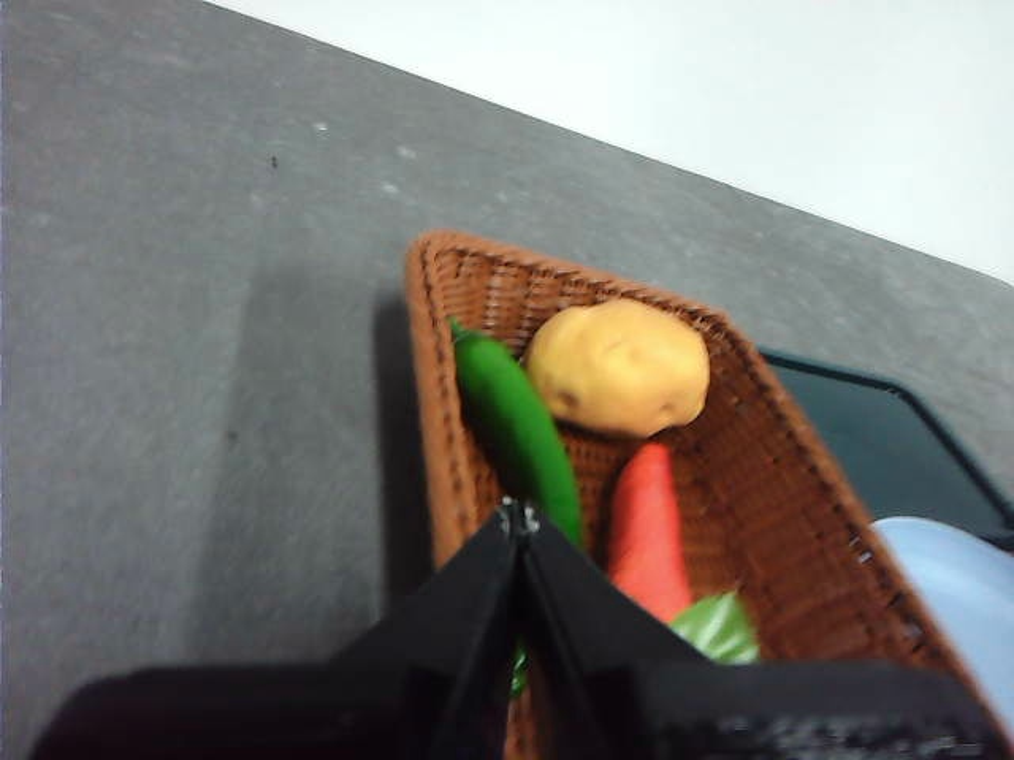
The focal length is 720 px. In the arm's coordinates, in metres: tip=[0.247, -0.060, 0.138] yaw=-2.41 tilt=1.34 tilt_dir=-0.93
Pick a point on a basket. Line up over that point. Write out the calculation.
Basket: at (785, 505)
Going straight down, the gripper lands: below the picture
Error right in the picture: about 0.164 m
Error up in the picture: about 0.145 m
Picture right, in the arm's axes = (cos(yaw), sin(yaw)) = (cos(-2.41), sin(-2.41)) = (-0.744, -0.668)
Picture up, in the arm's axes = (-sin(yaw), cos(yaw)) = (0.668, -0.744)
Move = error right * picture right + error up * picture up = 0.164 * (-0.744, -0.668) + 0.145 * (0.668, -0.744) = (-0.025, -0.217) m
Target = tip + move = (0.247, -0.060) + (-0.025, -0.217) = (0.222, -0.277) m
Length of the move = sqrt((-0.025)^2 + (-0.217)^2) = 0.218 m
Lined up already (within 0.02 m)? 0.218 >= 0.02, so no
